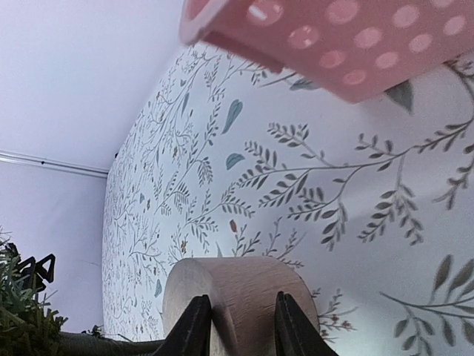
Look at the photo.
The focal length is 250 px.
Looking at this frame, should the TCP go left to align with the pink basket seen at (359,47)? No.
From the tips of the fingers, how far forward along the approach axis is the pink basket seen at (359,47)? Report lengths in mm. About 18 mm.
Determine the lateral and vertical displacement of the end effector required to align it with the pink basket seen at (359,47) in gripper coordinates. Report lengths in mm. Right: 39 mm; up: 96 mm.
